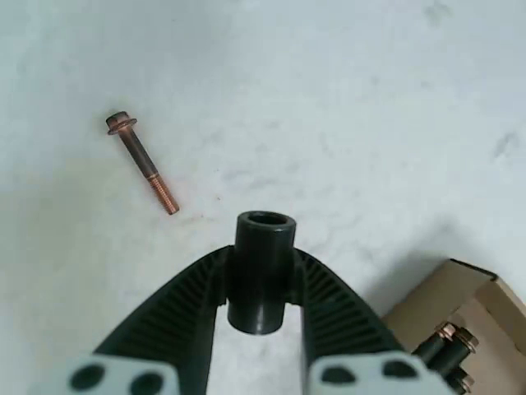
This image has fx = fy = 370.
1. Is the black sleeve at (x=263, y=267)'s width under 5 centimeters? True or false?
True.
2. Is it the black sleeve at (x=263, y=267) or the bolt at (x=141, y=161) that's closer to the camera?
The black sleeve.
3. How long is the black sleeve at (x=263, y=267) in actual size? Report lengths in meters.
0.042 meters.
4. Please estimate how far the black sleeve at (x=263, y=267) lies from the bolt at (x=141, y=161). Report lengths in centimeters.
14.7 centimeters.
